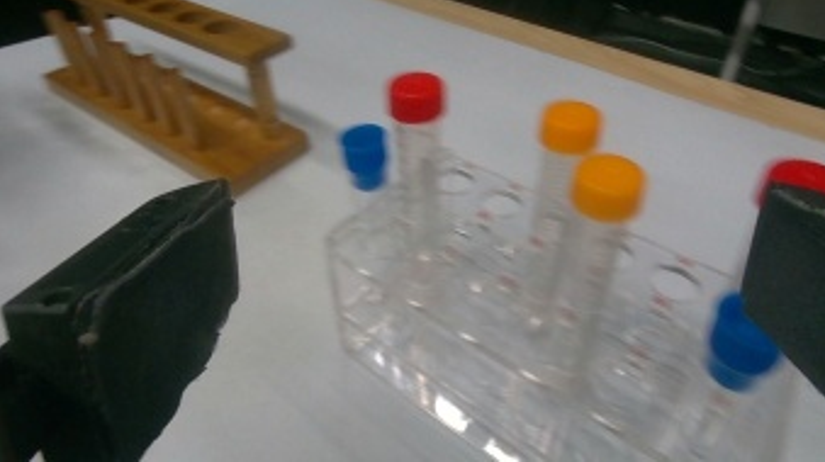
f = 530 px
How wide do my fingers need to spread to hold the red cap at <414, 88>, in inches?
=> I'd put it at 0.7 in.
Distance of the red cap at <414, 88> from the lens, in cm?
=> Roughly 18.2 cm.
